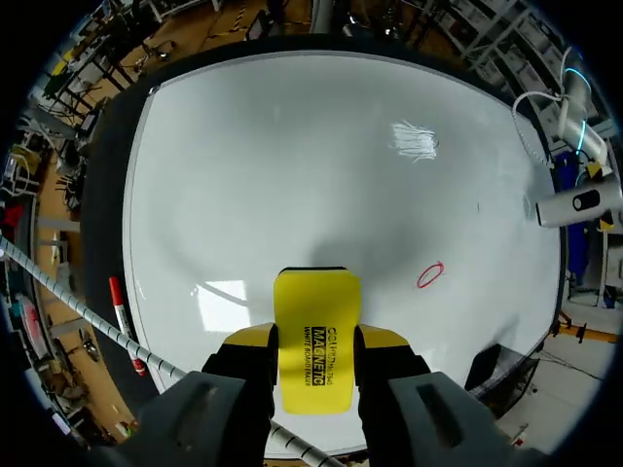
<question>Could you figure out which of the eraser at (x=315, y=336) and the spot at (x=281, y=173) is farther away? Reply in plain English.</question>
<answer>Between the eraser at (x=315, y=336) and the spot at (x=281, y=173), the greater distance from the camera belongs to the spot at (x=281, y=173).</answer>
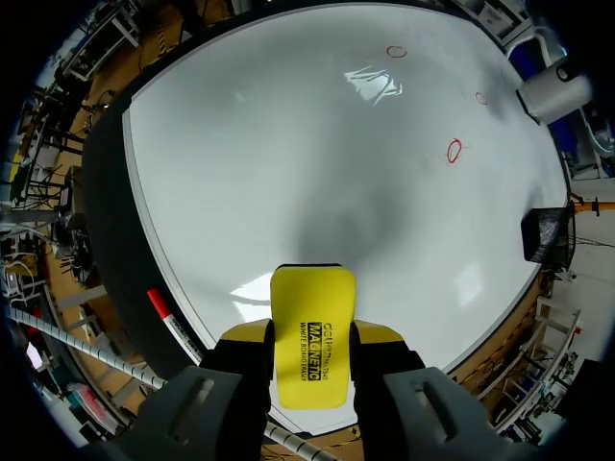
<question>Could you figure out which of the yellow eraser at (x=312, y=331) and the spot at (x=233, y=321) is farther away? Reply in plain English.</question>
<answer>Between the yellow eraser at (x=312, y=331) and the spot at (x=233, y=321), the greater distance from the camera belongs to the spot at (x=233, y=321).</answer>
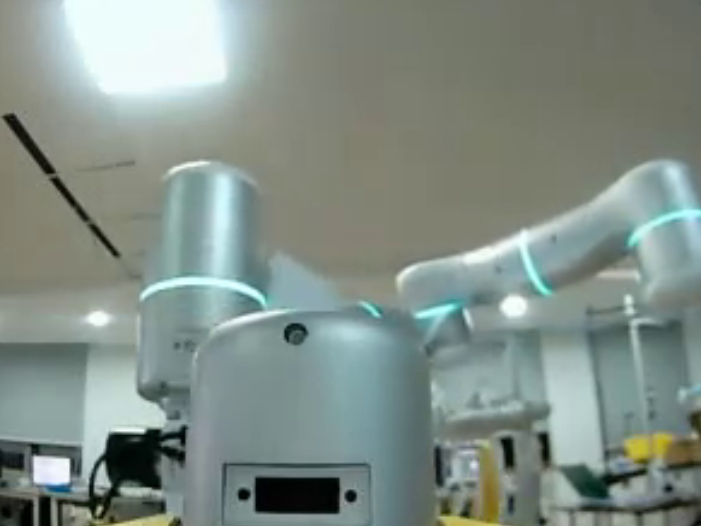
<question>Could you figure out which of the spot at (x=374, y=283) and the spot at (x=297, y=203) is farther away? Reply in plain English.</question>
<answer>Between the spot at (x=374, y=283) and the spot at (x=297, y=203), the greater distance from the camera belongs to the spot at (x=374, y=283).</answer>
